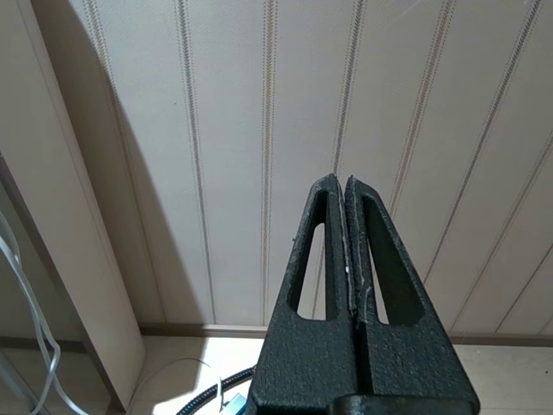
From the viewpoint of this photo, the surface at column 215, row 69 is 0.636 m away.
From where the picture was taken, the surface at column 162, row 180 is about 0.802 m away.
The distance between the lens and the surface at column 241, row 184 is 0.781 m.
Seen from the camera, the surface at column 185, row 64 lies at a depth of 0.638 m.
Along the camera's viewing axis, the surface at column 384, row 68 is 0.595 m out.
